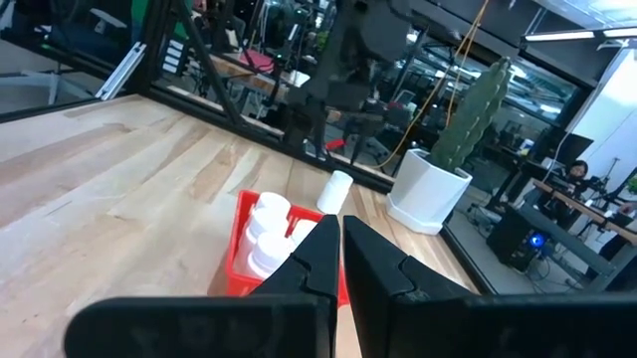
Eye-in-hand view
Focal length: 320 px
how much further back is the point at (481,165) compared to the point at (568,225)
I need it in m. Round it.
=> 1.07 meters
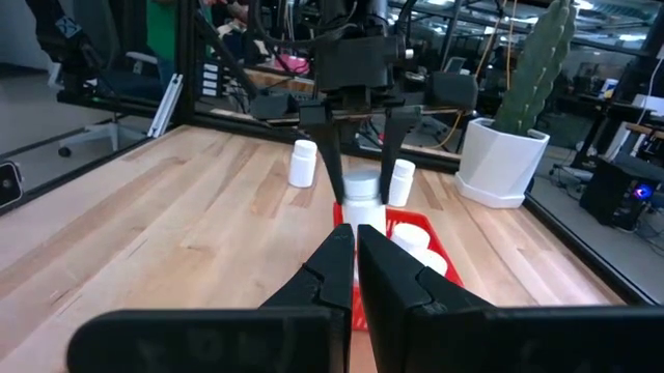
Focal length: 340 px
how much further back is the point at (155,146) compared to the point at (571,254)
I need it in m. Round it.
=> 0.10 meters
